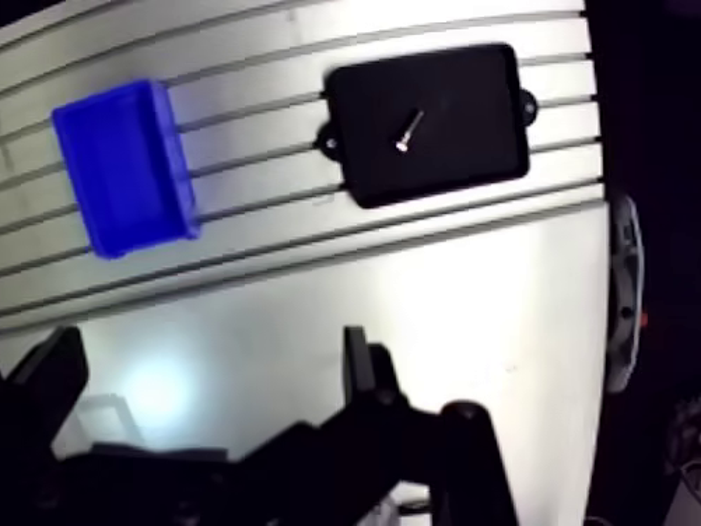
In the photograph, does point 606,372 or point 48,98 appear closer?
point 48,98

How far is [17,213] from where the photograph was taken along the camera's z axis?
0.526m

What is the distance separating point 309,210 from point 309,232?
25 mm

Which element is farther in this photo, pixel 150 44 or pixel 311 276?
pixel 311 276

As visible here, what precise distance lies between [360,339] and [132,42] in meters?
0.470

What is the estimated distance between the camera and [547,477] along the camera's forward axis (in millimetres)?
742

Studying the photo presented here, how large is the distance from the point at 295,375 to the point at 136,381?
19.7 cm

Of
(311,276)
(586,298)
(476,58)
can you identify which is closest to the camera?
(476,58)

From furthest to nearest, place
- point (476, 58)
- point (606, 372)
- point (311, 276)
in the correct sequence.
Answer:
point (606, 372), point (311, 276), point (476, 58)

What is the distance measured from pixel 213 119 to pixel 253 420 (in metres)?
0.363

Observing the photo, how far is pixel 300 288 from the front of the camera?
590 mm

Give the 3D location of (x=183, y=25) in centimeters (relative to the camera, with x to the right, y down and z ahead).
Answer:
(-16.3, -24.1, 48.4)

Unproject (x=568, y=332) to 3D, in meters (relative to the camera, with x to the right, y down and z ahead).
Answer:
(0.284, 0.087, 0.651)

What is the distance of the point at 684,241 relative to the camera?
5.622 feet

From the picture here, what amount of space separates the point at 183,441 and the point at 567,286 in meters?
0.525

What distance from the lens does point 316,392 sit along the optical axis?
0.635 m

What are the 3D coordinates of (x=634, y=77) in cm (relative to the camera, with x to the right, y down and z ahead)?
(85.0, -54.8, 136.2)

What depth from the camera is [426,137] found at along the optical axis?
0.551 meters

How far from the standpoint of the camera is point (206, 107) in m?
0.518

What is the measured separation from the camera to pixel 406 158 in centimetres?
55.6

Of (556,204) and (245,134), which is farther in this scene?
(556,204)

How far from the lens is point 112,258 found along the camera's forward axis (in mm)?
512

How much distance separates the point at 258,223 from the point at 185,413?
26.1 centimetres
